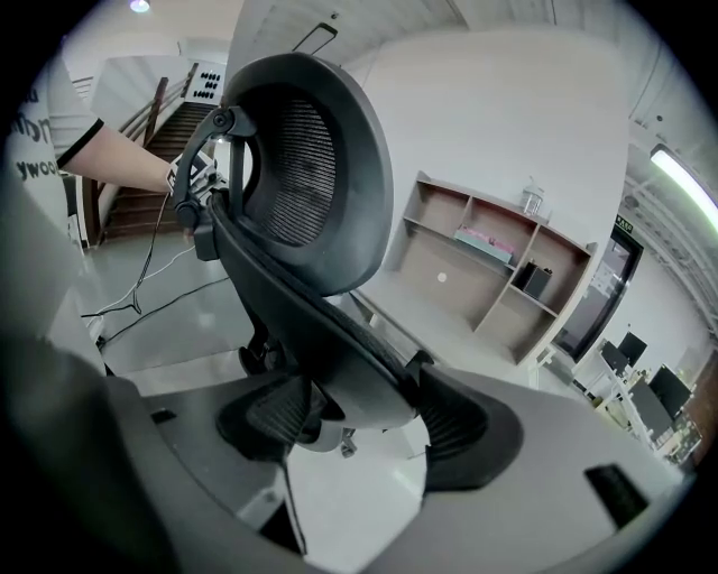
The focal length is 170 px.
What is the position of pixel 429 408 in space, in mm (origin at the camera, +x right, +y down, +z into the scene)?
(33, 62, 71)

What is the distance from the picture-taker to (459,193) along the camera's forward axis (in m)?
0.71

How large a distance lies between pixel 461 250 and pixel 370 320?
758 millimetres

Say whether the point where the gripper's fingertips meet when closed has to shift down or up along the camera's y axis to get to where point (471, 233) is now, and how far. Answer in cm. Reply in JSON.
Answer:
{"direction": "up", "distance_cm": 27.1}

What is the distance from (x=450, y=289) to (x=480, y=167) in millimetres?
674

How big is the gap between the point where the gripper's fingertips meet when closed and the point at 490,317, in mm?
905

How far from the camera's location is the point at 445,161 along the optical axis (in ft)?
2.55

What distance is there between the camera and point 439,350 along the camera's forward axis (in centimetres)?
56.0

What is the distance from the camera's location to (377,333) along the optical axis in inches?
46.10

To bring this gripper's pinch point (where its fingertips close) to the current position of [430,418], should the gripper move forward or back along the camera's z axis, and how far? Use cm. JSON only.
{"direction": "back", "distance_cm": 3.7}

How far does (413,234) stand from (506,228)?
1.713 ft

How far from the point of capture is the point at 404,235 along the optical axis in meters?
1.01

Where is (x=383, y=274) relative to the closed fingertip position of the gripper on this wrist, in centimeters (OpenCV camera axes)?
(12.4, -11.9, 94.2)

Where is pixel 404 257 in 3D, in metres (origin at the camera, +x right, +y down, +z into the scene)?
(0.261, -0.179, 1.080)

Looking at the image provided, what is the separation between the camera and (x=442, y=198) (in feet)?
2.76

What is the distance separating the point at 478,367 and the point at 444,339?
168mm

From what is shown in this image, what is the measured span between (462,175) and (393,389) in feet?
3.43

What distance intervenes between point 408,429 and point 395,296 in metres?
0.69

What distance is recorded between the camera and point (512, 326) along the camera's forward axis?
65.9 centimetres

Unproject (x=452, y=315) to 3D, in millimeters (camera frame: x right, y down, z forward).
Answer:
(461, 161, 824)

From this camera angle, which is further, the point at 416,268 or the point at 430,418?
the point at 416,268

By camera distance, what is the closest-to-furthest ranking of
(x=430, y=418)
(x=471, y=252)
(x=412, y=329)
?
1. (x=430, y=418)
2. (x=412, y=329)
3. (x=471, y=252)

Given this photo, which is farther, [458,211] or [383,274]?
[383,274]

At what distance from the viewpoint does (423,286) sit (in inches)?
39.49

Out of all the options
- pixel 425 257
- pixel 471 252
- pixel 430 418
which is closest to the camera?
pixel 430 418

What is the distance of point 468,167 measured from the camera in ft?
2.32

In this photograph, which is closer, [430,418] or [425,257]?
[430,418]
